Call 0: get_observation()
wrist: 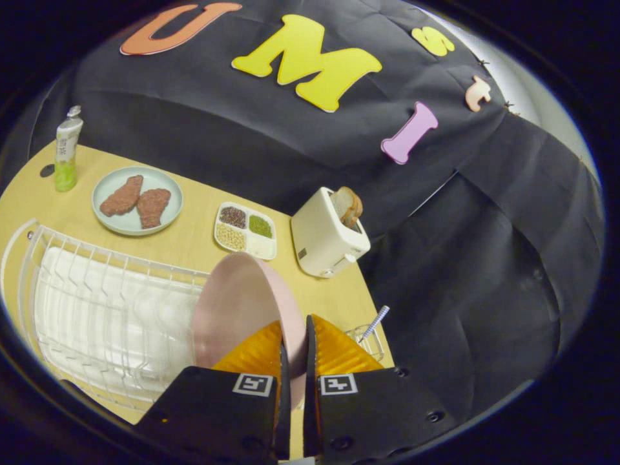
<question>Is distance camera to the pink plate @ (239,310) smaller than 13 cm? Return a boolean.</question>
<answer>False</answer>
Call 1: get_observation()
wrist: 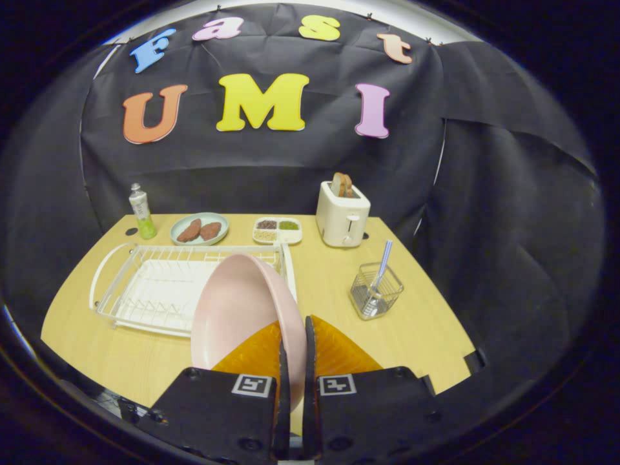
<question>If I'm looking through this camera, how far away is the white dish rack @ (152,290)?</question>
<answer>37.1 cm.</answer>
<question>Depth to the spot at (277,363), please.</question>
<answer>8.3 cm.</answer>
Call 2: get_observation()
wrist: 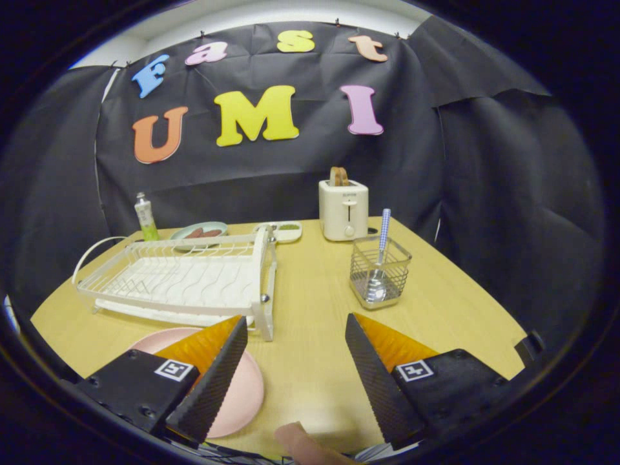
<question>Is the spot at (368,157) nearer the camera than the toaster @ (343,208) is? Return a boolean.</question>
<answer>False</answer>
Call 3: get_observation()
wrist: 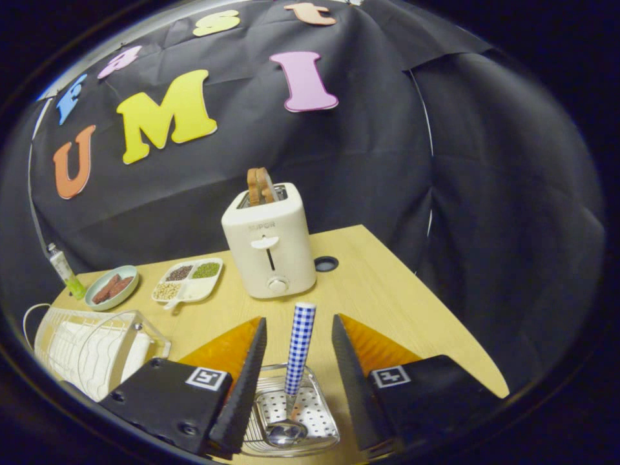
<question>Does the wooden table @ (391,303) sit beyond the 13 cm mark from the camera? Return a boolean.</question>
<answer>True</answer>
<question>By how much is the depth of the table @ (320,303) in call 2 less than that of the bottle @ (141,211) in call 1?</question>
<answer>18.4 cm.</answer>
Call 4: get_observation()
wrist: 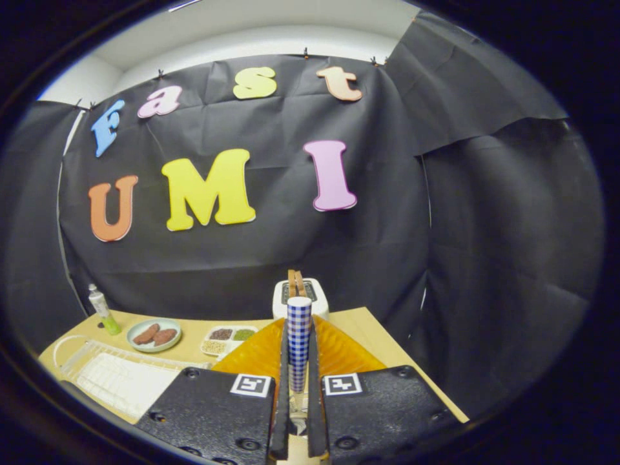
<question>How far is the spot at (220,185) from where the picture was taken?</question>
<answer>66.8 cm.</answer>
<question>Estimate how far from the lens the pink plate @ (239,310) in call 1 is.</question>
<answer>21.9 cm.</answer>
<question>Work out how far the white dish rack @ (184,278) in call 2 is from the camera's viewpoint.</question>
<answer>38.4 cm.</answer>
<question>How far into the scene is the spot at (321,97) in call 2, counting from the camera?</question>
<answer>69.7 cm.</answer>
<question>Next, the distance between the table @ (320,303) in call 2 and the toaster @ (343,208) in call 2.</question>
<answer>29.4 cm.</answer>
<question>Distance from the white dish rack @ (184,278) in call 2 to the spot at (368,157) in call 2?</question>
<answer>82.0 cm.</answer>
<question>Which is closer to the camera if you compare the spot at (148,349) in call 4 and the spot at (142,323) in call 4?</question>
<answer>The spot at (148,349) in call 4.</answer>
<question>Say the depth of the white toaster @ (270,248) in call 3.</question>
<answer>27.3 cm.</answer>
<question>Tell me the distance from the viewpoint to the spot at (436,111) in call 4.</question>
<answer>54.2 cm.</answer>
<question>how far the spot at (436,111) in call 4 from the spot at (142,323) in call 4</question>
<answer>140.7 cm.</answer>
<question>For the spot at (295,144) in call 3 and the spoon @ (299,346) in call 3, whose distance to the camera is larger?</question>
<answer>The spot at (295,144) in call 3.</answer>
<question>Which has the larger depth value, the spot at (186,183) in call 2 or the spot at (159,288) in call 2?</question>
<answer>The spot at (186,183) in call 2.</answer>
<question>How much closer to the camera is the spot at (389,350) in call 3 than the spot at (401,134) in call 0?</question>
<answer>53.2 cm.</answer>
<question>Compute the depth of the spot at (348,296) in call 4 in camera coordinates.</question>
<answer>76.3 cm.</answer>
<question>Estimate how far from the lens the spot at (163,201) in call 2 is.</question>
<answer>76.8 cm.</answer>
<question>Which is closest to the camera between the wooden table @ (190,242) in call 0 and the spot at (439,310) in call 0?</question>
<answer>The wooden table @ (190,242) in call 0.</answer>
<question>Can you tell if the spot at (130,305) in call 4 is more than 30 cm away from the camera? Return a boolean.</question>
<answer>True</answer>
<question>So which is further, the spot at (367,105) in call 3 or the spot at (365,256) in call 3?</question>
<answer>The spot at (367,105) in call 3.</answer>
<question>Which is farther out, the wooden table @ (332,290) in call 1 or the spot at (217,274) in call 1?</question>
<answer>The wooden table @ (332,290) in call 1.</answer>
